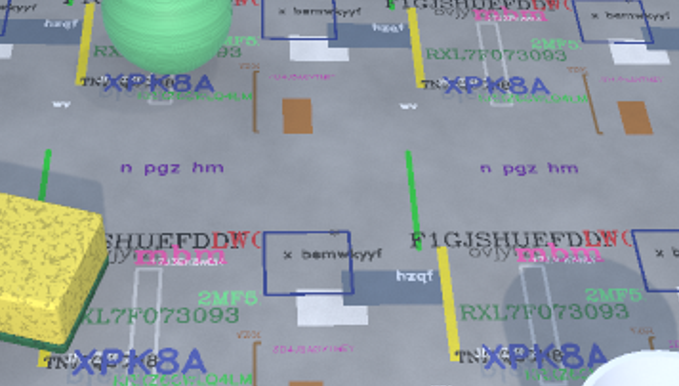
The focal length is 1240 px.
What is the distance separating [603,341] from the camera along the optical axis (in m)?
0.56

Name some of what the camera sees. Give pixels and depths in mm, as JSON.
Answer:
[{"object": "ball", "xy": [166, 8], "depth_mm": 621}]

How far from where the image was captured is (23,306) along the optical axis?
522 millimetres

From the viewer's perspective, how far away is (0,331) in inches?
21.24

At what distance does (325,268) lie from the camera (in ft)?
1.91

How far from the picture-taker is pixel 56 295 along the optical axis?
52.2cm

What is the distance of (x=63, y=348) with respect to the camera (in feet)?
1.77
